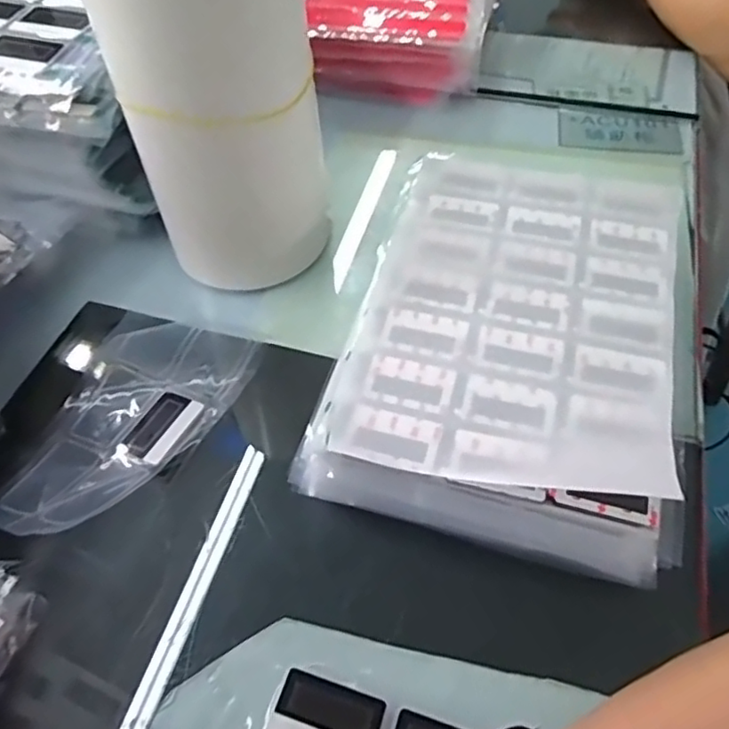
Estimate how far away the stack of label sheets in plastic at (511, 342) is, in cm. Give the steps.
Edges: (486, 160), (486, 545)
Real size: about 26.1 cm
Size in the image = 545 - 160 = 385 px
Focal length: about 640 px
Depth = focal length * real size / size in the image = 640 * 26.1 / 385 = 43.4 cm
